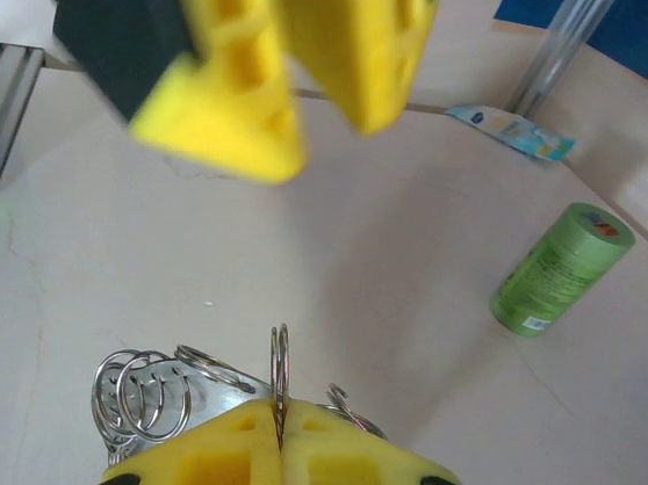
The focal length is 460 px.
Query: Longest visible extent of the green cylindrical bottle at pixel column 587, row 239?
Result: ~4.5 inches
